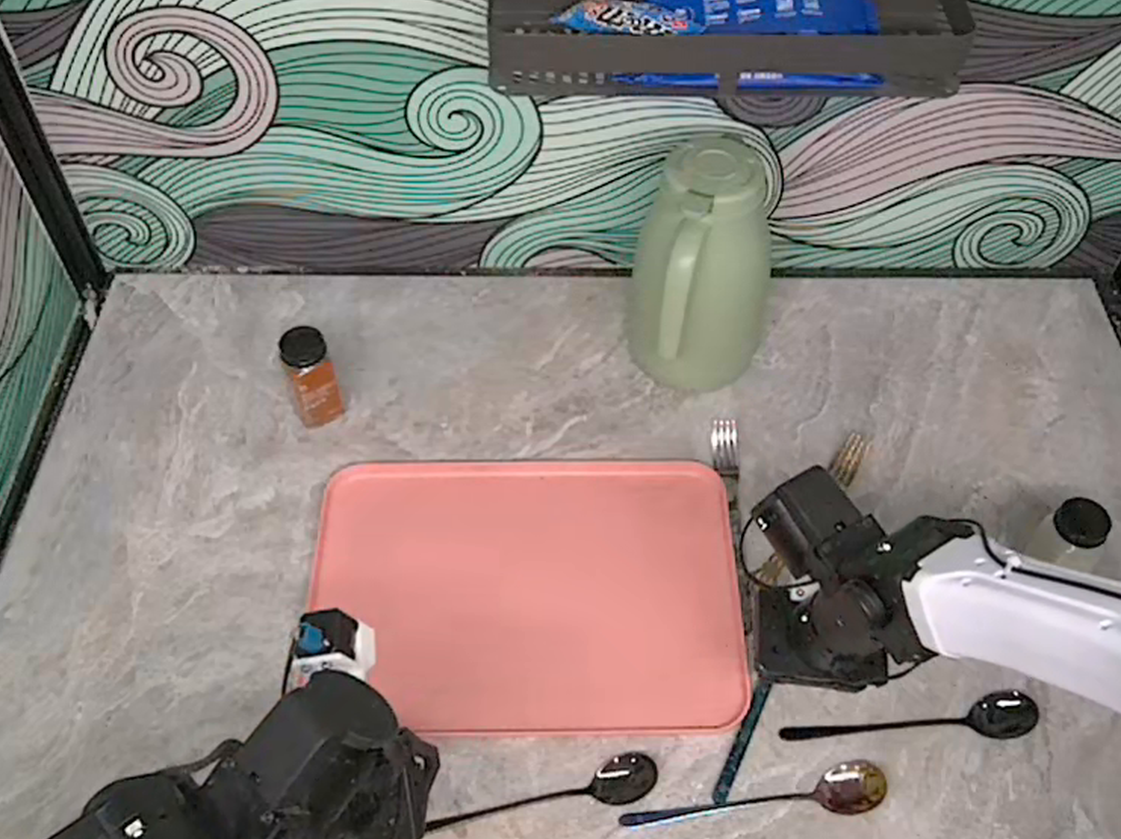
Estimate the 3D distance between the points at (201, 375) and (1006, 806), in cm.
85.0
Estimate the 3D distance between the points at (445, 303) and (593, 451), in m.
0.258
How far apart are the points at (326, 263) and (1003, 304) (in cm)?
76.4
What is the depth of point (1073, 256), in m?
1.276
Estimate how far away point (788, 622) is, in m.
0.837
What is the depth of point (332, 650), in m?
0.695
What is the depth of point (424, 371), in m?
1.162
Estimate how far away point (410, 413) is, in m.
1.114
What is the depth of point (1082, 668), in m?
0.553
